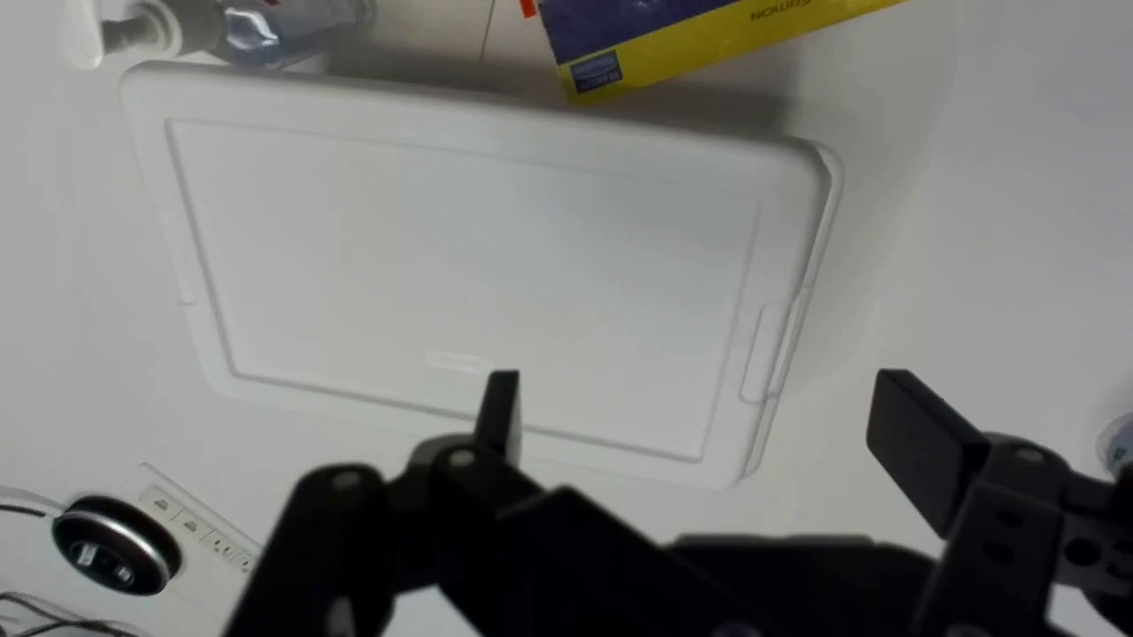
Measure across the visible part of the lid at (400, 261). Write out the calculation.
Physical size ≈ 32.6 cm
Edge pixels: (165, 227), (800, 321)
Apparent size = sqrt((800 - 165)^2 + (321 - 227)^2) = 642 px
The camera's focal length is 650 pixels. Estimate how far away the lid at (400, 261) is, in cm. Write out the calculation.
Depth = focal length * physical size / apparent size = 650 * 32.6 / 642 = 33.0 cm
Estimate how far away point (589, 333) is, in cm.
33.0
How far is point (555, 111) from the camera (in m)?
0.28
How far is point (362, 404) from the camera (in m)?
0.38
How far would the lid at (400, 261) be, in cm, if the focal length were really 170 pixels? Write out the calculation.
Depth = focal length * physical size / apparent size = 170 * 32.6 / 642 = 8.6 cm
